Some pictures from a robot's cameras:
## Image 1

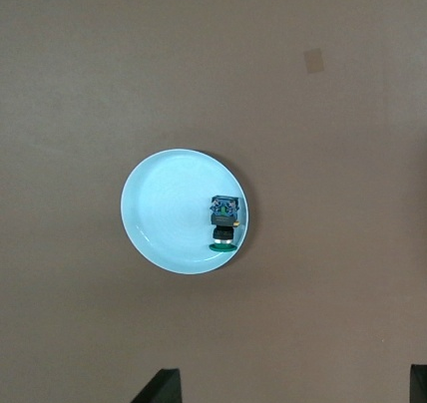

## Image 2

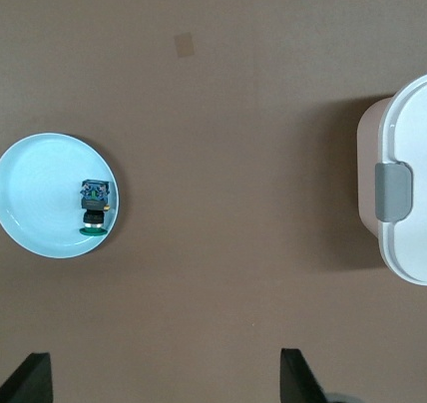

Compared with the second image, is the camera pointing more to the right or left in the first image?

left

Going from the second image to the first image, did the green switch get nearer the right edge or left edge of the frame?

right edge

